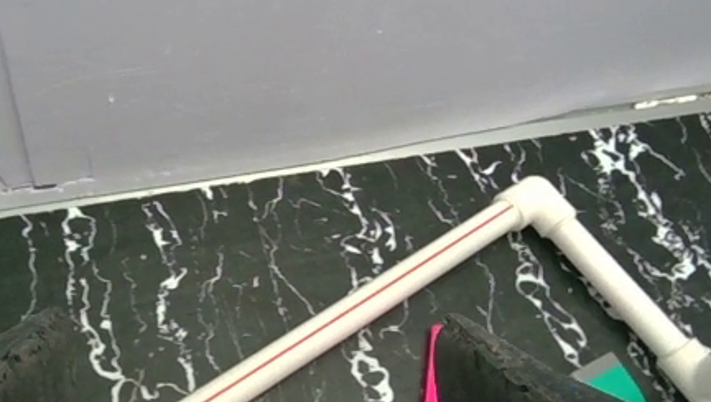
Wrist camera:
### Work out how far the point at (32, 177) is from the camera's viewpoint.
20.2 inches

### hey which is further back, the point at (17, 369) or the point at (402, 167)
the point at (402, 167)

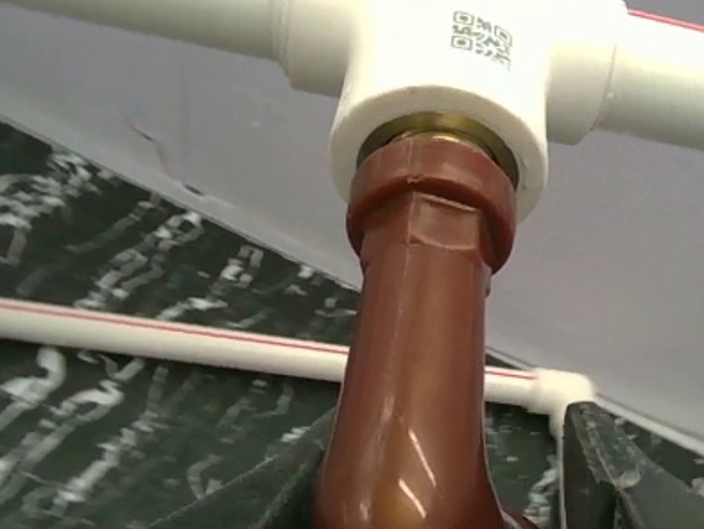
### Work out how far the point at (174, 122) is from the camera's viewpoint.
25.8 inches

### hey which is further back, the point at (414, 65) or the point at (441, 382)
the point at (414, 65)

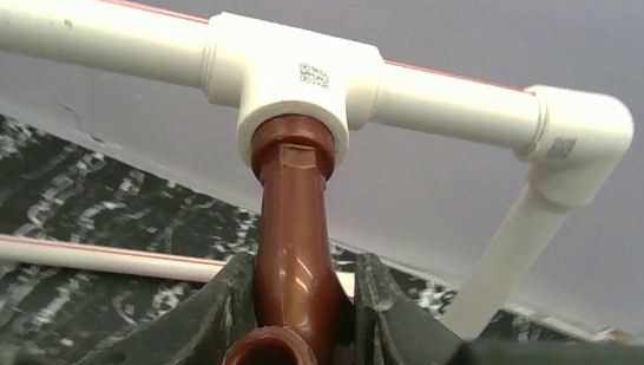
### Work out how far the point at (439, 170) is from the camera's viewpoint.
23.9 inches

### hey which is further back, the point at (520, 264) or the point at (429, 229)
the point at (429, 229)

